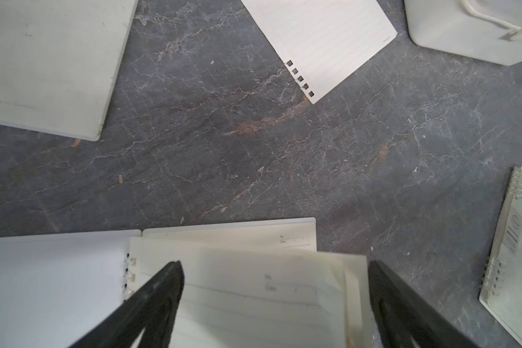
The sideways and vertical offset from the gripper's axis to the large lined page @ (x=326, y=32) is 6.5cm right and 10.6cm up.
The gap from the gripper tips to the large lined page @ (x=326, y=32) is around 24.9cm.
